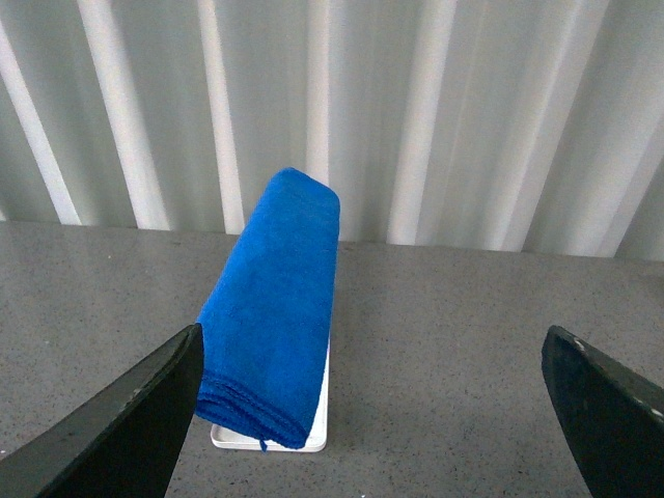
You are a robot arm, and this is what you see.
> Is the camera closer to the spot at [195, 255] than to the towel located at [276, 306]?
No.
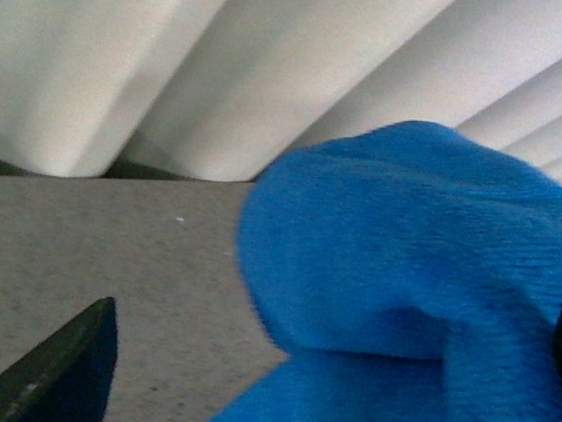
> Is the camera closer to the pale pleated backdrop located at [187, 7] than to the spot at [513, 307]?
No.
